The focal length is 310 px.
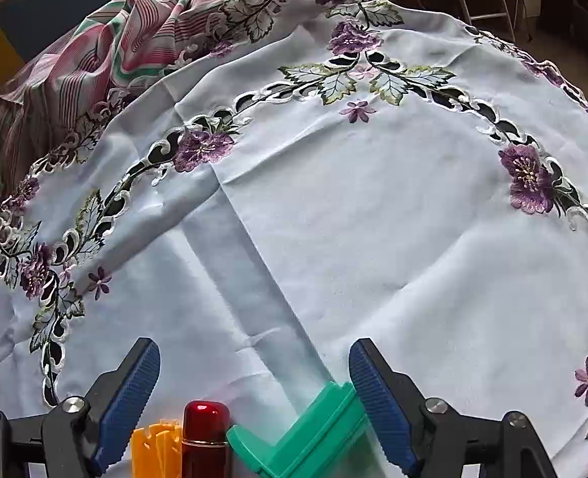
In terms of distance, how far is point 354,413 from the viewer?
11.7 cm

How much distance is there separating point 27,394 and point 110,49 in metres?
0.460

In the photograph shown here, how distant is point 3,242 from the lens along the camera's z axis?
283 millimetres

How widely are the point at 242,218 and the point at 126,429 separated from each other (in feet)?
0.542

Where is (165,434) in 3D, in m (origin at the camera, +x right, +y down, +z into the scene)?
(-0.069, 0.109, 0.138)

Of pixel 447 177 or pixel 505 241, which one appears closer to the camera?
pixel 505 241

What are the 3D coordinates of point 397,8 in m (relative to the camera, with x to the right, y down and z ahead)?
(0.136, -0.280, 0.290)

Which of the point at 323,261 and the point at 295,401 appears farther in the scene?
the point at 323,261

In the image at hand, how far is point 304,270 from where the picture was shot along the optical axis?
7.41 inches

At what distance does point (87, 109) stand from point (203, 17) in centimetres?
19.8

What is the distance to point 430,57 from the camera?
0.848ft

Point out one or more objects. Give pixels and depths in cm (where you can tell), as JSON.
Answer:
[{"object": "striped cloth", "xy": [118, 34]}, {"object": "red capsule", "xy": [205, 461], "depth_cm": 12.5}]

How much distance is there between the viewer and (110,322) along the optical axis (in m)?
0.205

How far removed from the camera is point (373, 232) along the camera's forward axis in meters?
0.191

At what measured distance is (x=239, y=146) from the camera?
252mm

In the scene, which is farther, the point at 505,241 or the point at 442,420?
the point at 505,241

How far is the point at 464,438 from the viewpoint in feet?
0.189
